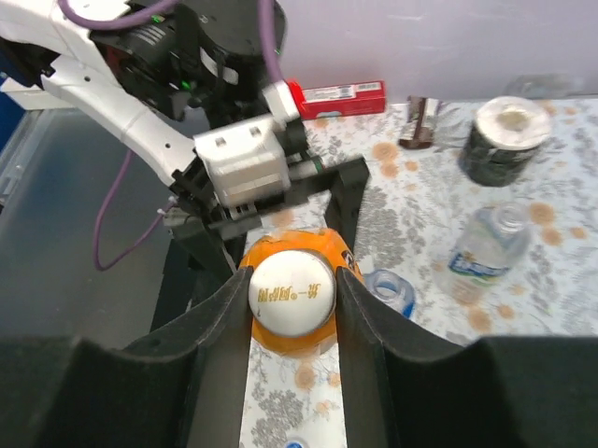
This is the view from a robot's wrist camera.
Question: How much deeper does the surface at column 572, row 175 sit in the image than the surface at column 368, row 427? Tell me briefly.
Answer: The surface at column 572, row 175 is farther by 20.1 inches.

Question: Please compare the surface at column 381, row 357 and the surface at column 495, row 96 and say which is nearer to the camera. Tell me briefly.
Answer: the surface at column 381, row 357

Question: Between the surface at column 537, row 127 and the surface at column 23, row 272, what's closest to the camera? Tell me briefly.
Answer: The surface at column 537, row 127 is the nearer one.

